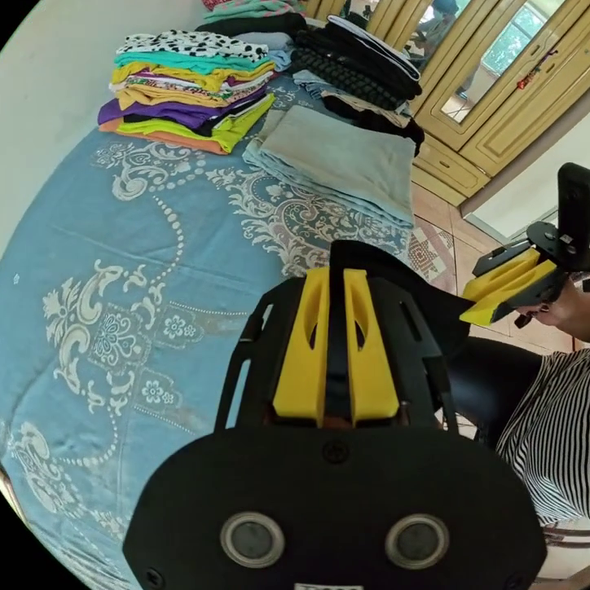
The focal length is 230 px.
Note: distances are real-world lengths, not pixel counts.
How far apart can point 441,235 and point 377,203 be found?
1.680 m

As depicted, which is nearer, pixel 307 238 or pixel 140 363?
pixel 140 363

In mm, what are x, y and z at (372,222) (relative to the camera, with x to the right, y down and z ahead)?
(250, -241, 701)

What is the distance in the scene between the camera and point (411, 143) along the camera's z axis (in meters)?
0.796

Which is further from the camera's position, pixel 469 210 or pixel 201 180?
pixel 469 210

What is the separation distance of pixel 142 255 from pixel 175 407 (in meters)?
0.388

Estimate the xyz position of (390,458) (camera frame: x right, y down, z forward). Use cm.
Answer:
(2.2, 4.1, 4.5)

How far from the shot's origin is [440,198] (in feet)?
6.895

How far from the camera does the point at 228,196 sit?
2.112ft

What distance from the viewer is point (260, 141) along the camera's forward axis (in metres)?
0.636

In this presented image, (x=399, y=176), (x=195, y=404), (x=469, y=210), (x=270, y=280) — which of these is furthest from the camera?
(x=469, y=210)

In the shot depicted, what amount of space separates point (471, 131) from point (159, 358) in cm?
254.7

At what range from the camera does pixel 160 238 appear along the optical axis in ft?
1.872

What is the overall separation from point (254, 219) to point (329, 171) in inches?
11.44

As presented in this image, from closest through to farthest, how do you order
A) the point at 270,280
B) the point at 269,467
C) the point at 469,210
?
the point at 269,467
the point at 270,280
the point at 469,210

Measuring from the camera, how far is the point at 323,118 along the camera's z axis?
2.385 ft

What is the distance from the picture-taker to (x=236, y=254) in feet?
1.953

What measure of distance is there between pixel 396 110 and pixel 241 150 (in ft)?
2.526

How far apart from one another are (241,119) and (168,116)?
0.266 m

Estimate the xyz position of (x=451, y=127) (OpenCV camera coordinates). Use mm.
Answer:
(1307, -1470, 1348)

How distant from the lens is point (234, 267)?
584 mm

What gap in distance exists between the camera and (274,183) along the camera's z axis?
2.260ft

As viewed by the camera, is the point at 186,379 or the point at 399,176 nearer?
the point at 186,379
